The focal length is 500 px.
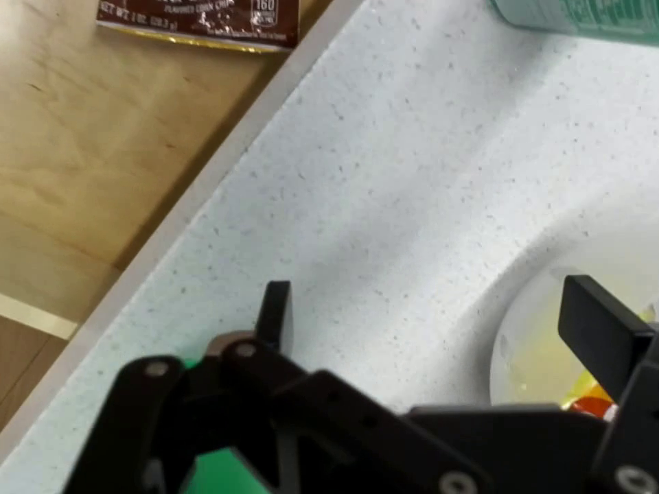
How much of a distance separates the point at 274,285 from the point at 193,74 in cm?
24.8

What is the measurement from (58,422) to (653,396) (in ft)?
0.847

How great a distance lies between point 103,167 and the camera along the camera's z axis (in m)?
0.356

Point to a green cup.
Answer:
(222,473)

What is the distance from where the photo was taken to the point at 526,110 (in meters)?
0.256

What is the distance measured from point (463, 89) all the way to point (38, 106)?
0.870 feet

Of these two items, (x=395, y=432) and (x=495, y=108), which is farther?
(x=495, y=108)

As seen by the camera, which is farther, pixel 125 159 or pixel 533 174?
pixel 125 159

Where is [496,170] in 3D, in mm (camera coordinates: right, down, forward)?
(89, -41, 268)

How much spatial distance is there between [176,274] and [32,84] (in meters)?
0.182

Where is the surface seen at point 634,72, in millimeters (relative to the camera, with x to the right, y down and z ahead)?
(162, -93, 267)

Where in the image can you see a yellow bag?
(585, 394)

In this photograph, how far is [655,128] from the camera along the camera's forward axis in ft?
0.955

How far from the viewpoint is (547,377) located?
237 millimetres

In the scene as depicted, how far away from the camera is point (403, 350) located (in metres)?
0.310

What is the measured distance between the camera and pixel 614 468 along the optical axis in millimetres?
73

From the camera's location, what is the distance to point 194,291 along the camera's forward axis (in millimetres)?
243

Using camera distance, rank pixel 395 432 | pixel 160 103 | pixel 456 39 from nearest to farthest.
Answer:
pixel 395 432 < pixel 456 39 < pixel 160 103

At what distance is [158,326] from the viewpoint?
9.65 inches
